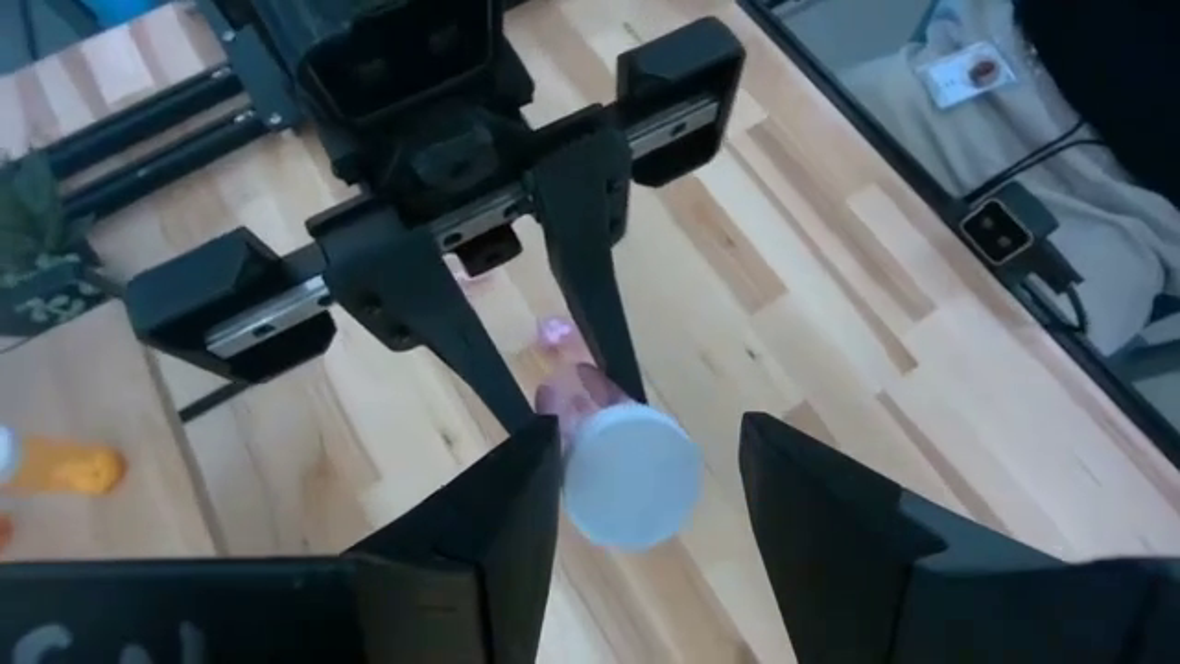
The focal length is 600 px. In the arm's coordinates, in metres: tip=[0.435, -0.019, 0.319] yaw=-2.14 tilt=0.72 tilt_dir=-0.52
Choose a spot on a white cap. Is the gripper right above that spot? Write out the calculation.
White cap: pixel (633, 458)
Where the gripper would land: (651, 442)
Offset right in the picture: about -0.004 m
Offset up in the picture: about -0.004 m
Picture right, in the arm's axes = (cos(yaw), sin(yaw)) = (cos(-2.14), sin(-2.14)) = (-0.539, -0.842)
Picture up, in the arm's axes = (-sin(yaw), cos(yaw)) = (0.842, -0.539)
Move = offset right * picture right + offset up * picture up = -0.004 * (-0.539, -0.842) + (-0.004) * (0.842, -0.539) = (-0.001, 0.006) m
Target = tip + move = (0.435, -0.019) + (-0.001, 0.006) = (0.434, -0.013) m
Distance to move = sqrt((-0.001)^2 + 0.006^2) = 0.006 m
Lined up (within 0.02 m)? 0.006 < 0.02, so yes
